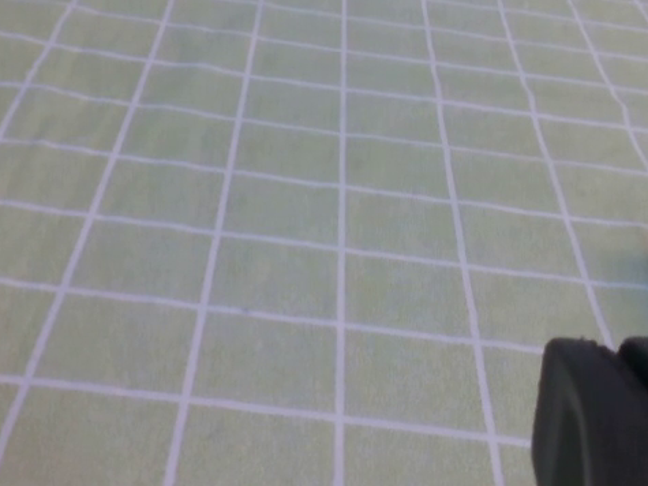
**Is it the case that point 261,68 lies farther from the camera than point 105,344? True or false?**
true

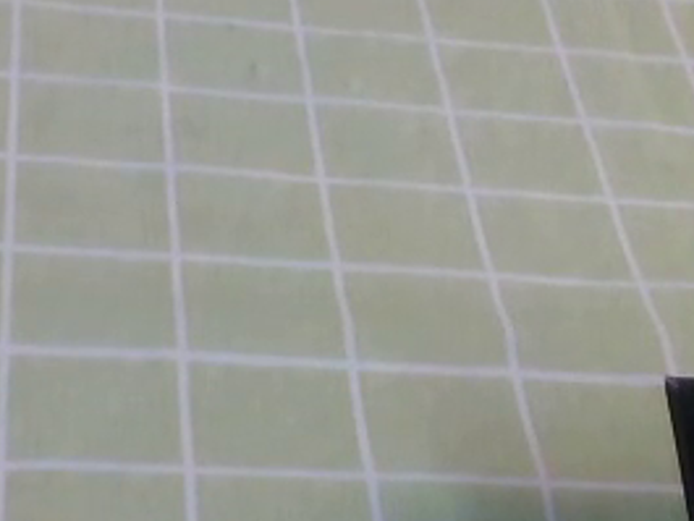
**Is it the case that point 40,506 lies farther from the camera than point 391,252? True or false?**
false

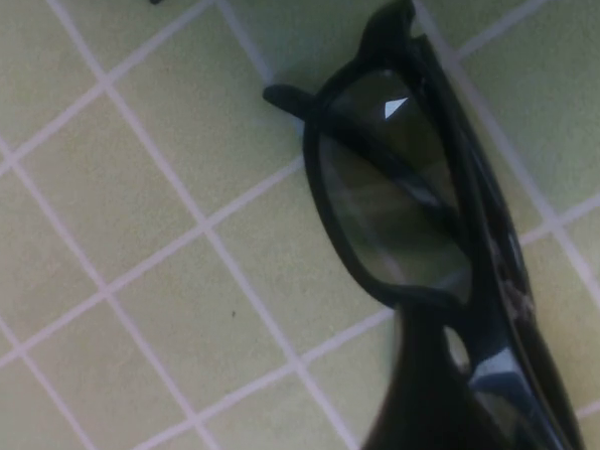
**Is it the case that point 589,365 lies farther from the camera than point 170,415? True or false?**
false

